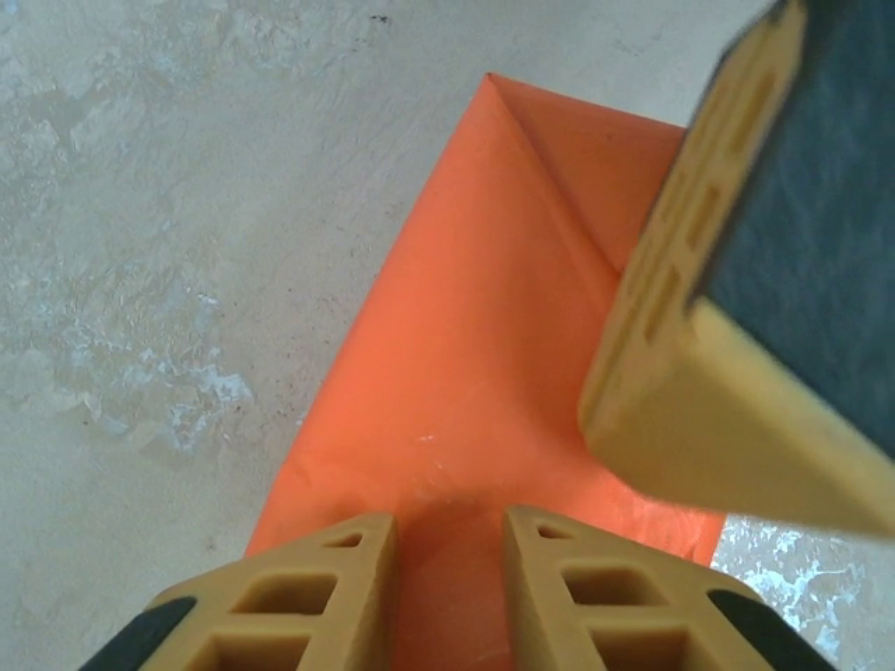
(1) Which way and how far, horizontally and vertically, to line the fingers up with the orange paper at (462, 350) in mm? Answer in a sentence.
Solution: Lining the jaws up with the orange paper at (462, 350) requires a translation of 3 mm to the right and 26 mm up.
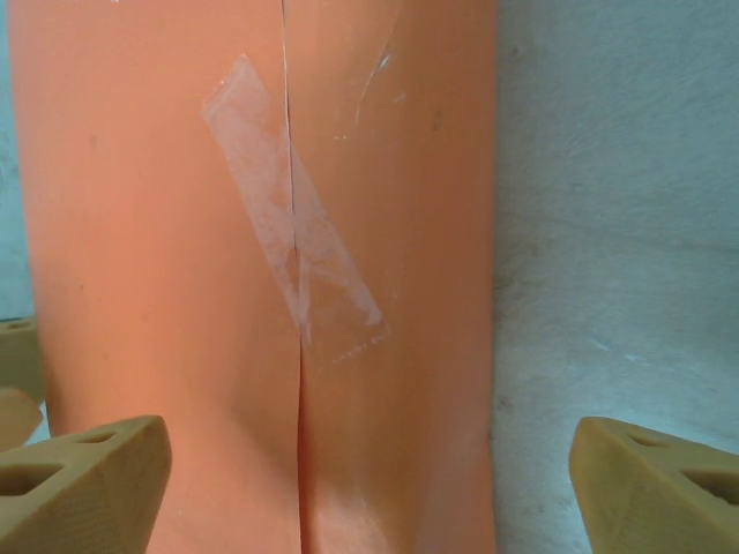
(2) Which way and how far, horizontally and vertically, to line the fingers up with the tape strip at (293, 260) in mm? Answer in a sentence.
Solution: Lining the jaws up with the tape strip at (293, 260) requires a translation of 15 mm to the left and 34 mm up.
